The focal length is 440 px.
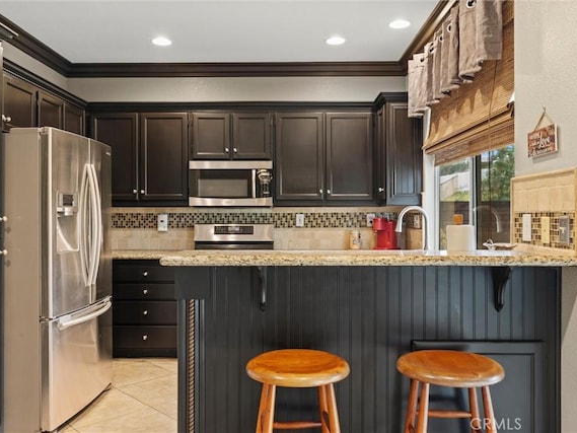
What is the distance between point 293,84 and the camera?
4273mm

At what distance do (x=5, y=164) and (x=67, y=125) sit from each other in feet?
4.50

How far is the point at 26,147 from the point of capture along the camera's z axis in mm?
2526

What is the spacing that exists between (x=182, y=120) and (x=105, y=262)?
1.59 metres

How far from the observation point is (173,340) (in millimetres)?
3928

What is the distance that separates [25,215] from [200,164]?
1.75 metres

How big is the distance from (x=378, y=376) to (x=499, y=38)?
172 centimetres

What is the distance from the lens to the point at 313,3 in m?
2.95

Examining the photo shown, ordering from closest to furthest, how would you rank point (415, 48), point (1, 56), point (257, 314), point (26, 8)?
1. point (257, 314)
2. point (1, 56)
3. point (26, 8)
4. point (415, 48)

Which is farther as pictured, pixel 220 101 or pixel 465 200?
pixel 220 101

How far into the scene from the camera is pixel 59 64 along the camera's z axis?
405 centimetres

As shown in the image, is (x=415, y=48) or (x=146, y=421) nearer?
(x=146, y=421)

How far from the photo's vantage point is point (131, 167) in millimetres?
4123

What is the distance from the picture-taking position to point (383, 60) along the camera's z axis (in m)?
4.09

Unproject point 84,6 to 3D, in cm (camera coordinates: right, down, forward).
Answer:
(-138, -142, 300)

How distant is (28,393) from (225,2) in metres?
2.70

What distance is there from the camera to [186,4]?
9.74ft

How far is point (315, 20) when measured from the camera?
3197mm

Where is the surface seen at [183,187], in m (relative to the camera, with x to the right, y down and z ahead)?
(-0.99, -0.28, 4.13)

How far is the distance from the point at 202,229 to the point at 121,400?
5.41 ft

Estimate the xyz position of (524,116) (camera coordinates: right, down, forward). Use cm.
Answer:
(99, -42, 186)

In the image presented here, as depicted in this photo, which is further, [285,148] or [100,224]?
[285,148]

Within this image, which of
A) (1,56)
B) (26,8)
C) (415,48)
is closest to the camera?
(1,56)
